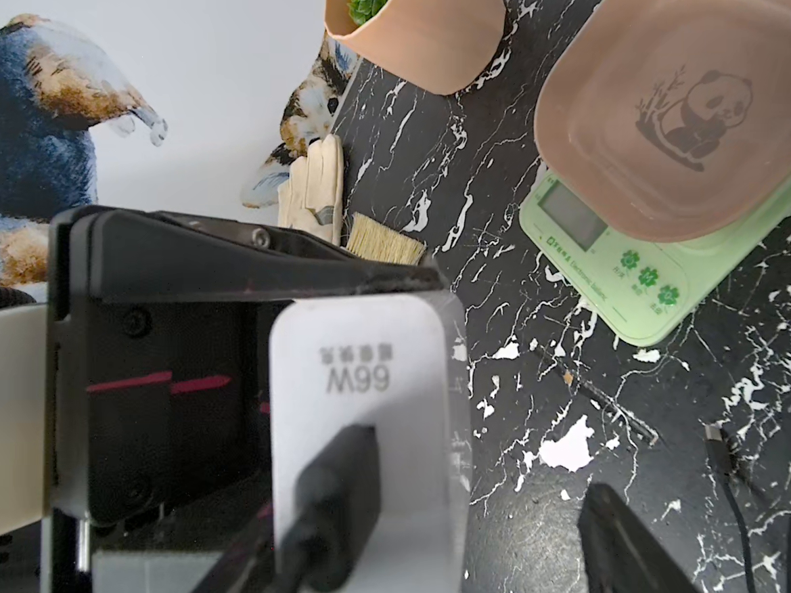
Q: how to center the jaws on the white adapter? left or right, up or down, how much
In centimeters, please.
A: Left: 1 cm, then up: 4 cm.
Q: how to center the jaws on the pinkish-tan panda tray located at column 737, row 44? left or right, up or down, how much
In centimeters, please.
A: Right: 15 cm, then up: 7 cm.
Q: Determine if the scale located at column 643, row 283 is positioned left of the end effector. Return a boolean.
A: False
Q: What is the depth gap between the gripper fingertips and the pinkish-tan panda tray, along the approach direction only, in centimeters?
A: 20 cm.
Q: If the gripper moves 30 cm in the direction it points, is it still short of the scale, or not? Return a boolean.
A: False
